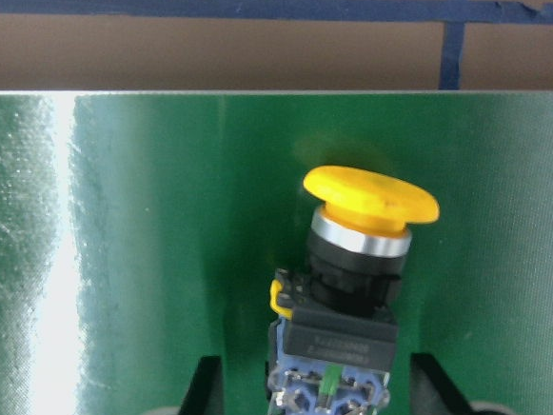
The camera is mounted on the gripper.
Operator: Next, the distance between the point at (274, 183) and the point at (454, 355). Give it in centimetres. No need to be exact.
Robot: The actual distance between the point at (274, 183) and the point at (454, 355) is close to 9 cm.
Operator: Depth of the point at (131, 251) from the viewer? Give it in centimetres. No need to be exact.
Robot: The point at (131, 251) has a depth from the camera of 15 cm.
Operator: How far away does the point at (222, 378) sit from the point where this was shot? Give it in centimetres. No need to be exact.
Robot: In this image, the depth of the point at (222, 378) is roughly 15 cm.
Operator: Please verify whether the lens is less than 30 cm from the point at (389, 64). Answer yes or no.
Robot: Yes
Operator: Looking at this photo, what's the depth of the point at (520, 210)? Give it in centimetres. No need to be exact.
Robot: The camera sees the point at (520, 210) at a depth of 15 cm.
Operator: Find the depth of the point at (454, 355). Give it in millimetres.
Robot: From the viewpoint of this photo, the point at (454, 355) is 158 mm away.
